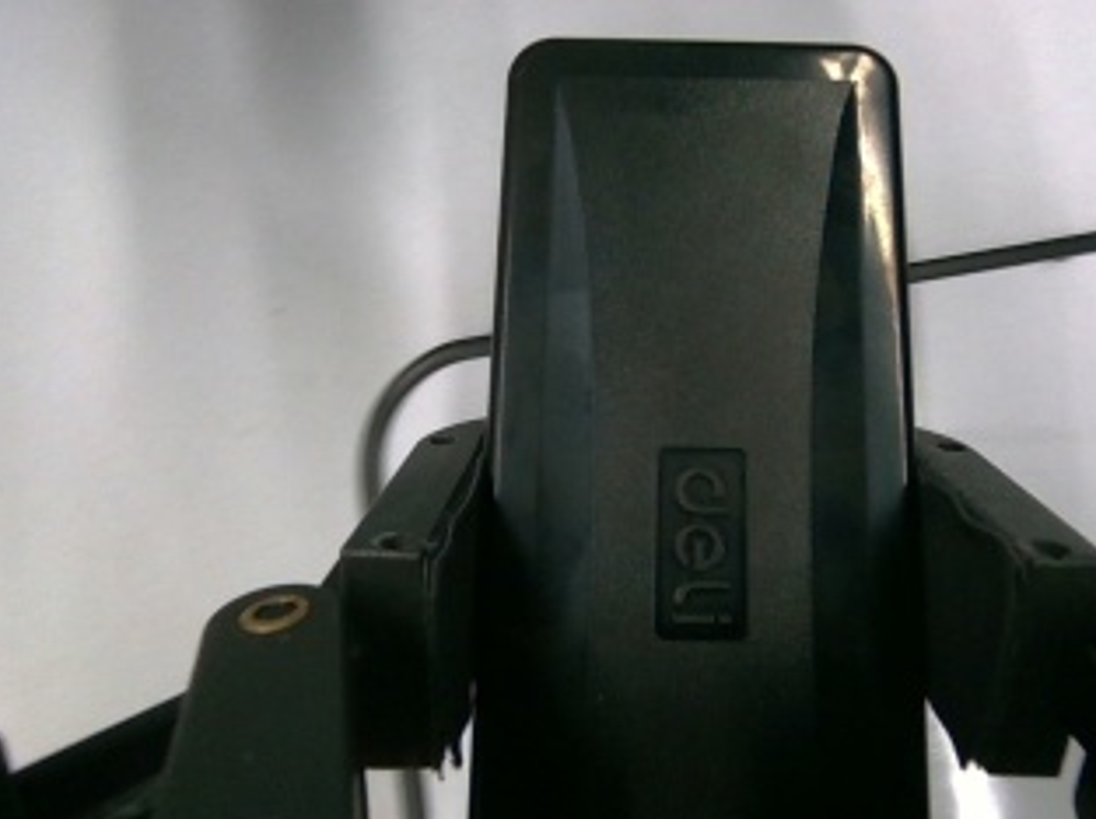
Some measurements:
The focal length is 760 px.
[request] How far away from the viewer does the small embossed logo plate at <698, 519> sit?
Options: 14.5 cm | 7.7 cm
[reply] 7.7 cm
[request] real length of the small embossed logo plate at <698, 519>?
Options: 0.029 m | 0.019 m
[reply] 0.019 m
